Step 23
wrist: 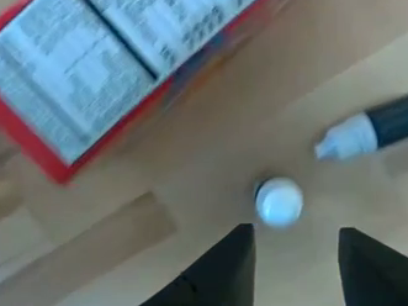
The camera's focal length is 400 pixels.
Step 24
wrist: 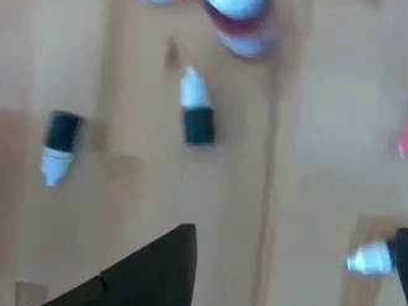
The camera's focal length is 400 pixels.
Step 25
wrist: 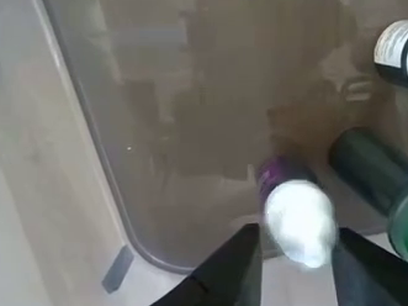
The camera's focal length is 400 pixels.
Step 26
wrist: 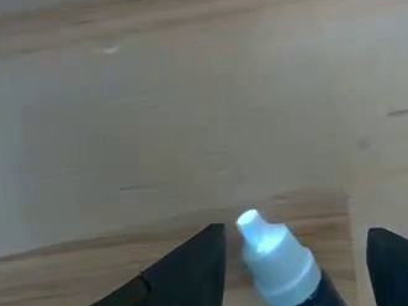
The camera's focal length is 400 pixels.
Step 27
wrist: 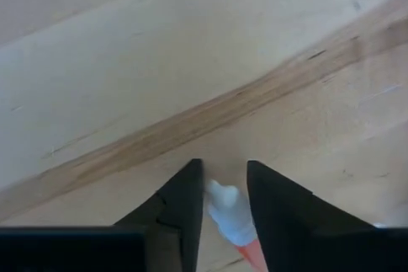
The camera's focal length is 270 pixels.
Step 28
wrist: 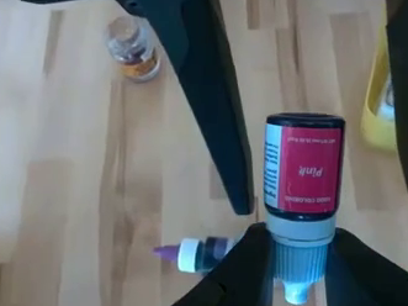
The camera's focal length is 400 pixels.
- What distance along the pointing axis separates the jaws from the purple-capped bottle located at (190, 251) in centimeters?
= 18.3
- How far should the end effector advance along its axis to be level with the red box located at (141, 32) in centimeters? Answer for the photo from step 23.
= 1.1
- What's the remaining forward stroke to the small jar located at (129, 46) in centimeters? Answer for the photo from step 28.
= 29.1
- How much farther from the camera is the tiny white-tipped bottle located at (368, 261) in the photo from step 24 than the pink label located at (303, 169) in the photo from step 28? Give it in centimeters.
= 15.5
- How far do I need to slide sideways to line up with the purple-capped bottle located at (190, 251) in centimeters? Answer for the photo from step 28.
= 6.8 to the left
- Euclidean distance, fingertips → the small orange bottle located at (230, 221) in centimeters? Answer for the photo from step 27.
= 1.9
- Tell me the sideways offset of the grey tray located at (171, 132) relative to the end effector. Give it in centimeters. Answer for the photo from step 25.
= 3.9 to the left
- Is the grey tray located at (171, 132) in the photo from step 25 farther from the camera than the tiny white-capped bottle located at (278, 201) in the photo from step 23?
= Nope
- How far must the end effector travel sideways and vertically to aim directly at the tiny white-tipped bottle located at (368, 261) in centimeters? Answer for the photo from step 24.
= 5.5 to the right, 7.8 down
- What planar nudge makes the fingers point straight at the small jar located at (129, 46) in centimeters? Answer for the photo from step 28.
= 13.4 to the left, 4.0 up
